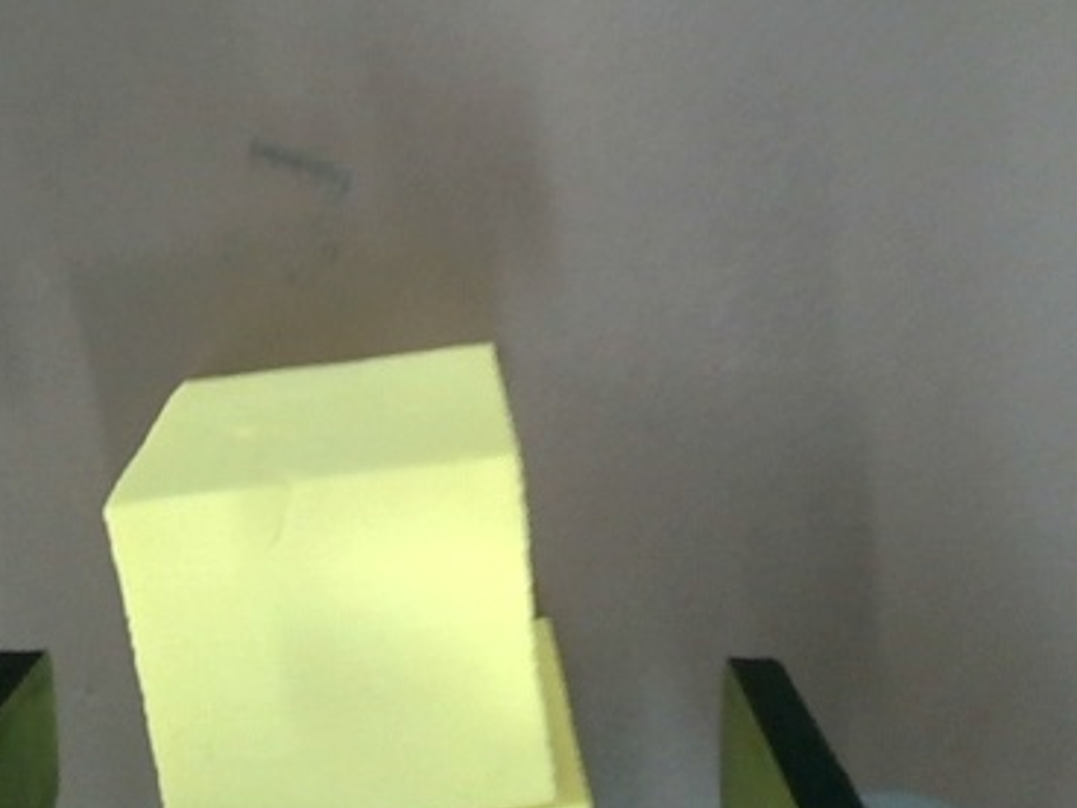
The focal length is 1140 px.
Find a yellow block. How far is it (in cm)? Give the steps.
Location: (317, 528)
Edges: (130, 624), (528, 574)
Apparent size = √((528 - 130)² + (624 - 574)²) = 401 px
Actual size ≈ 6.0 cm
Distance from the camera = focal length × actual size / apparent size = 1140 × 6.0 / 401 = 17.1 cm
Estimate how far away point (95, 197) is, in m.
0.214
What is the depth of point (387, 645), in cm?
17.1
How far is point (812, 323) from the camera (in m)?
0.225
